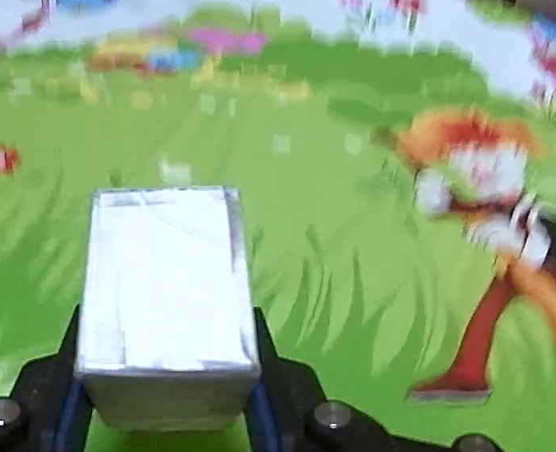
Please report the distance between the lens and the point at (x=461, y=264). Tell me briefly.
Estimated at 25.5 cm.

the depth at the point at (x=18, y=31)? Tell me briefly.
I'd say 50.6 cm.

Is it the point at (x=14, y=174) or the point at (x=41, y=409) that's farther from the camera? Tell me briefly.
the point at (x=14, y=174)

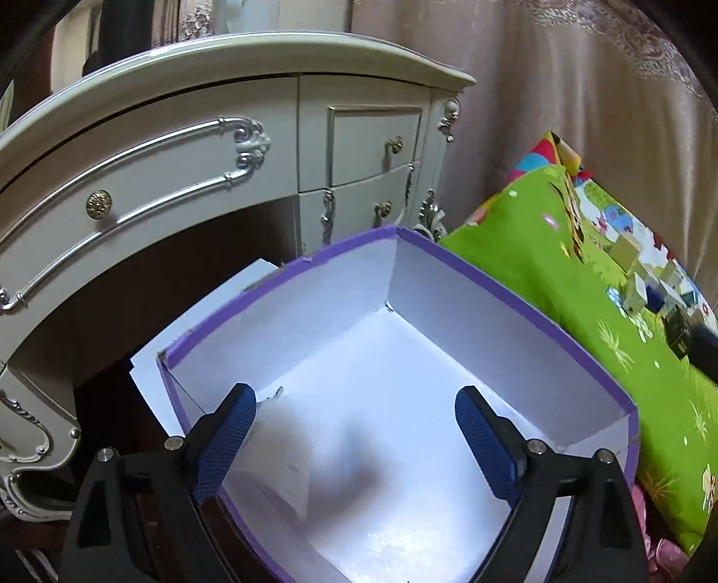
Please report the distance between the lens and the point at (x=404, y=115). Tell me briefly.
Estimated at 33.6 cm.

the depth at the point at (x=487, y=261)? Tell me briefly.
I'd say 23.2 cm.

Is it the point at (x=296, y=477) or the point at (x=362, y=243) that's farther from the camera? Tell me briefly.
the point at (x=362, y=243)

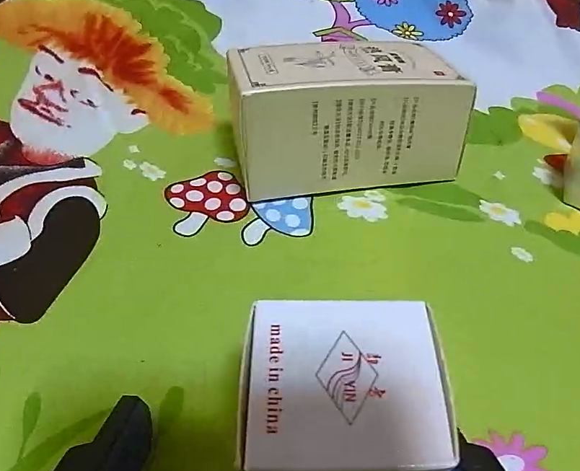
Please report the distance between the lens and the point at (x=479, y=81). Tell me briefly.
Estimated at 29.0 cm.

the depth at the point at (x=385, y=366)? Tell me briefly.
I'd say 8.6 cm.

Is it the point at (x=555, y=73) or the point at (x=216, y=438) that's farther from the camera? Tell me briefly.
the point at (x=555, y=73)

